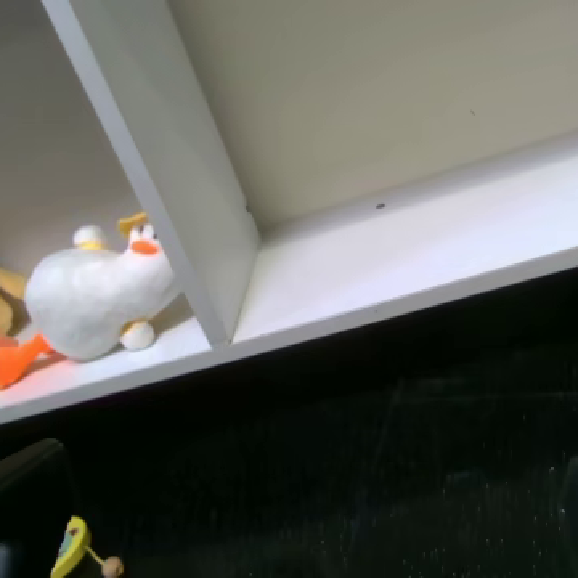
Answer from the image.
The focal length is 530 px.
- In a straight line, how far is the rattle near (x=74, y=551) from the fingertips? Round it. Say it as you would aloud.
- twenty-eight centimetres
